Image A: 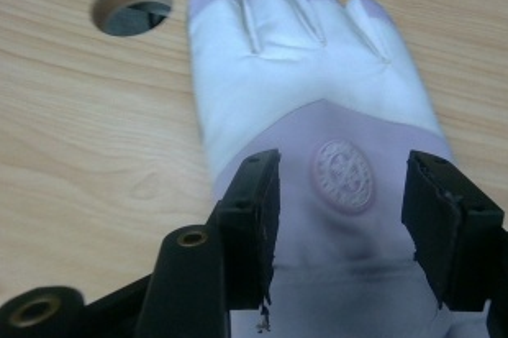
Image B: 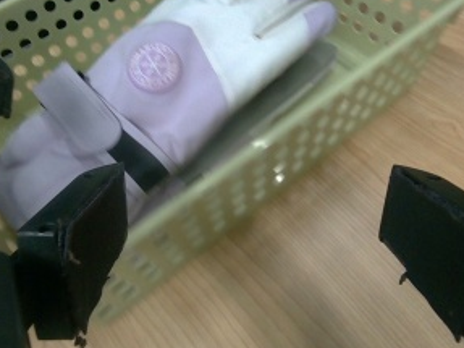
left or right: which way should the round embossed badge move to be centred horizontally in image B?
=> Right
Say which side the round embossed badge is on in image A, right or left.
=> Right
